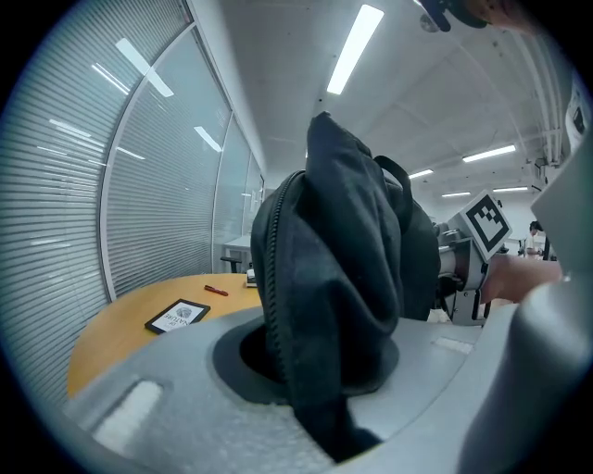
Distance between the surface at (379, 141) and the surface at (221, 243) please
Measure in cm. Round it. 429cm
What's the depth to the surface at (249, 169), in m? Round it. 2.59m
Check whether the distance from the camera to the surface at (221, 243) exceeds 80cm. yes
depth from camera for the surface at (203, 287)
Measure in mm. 617mm
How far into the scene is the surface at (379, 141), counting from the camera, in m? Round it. 3.00m
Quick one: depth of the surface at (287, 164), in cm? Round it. 418cm
